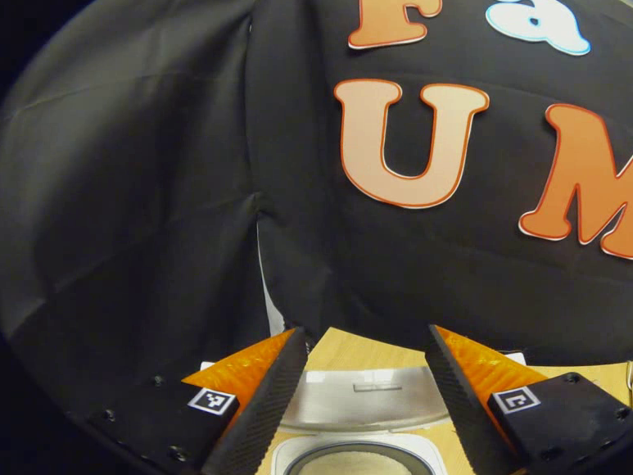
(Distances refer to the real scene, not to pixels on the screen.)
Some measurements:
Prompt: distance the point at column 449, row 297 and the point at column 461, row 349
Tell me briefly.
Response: Roughly 51.2 cm.

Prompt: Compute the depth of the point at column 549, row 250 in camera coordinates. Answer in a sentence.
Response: Its depth is about 36.2 cm.

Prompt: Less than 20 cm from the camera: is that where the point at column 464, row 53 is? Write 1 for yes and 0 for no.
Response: 0

